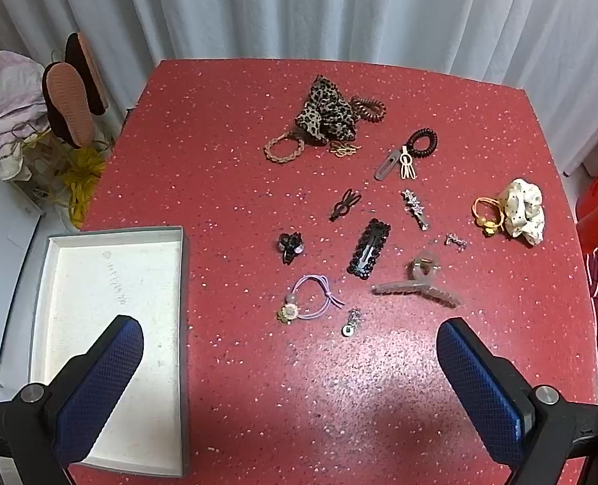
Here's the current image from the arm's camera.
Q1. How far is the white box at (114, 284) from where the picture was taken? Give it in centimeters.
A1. ~40.6 cm

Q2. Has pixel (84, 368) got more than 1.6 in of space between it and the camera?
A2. Yes

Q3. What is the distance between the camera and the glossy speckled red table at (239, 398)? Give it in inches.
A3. ~14.1 in

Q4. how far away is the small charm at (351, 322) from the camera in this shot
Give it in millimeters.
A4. ~394 mm

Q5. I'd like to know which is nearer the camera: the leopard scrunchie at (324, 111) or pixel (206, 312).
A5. Pixel (206, 312)

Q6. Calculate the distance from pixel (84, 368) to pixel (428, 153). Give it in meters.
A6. ~0.520 m

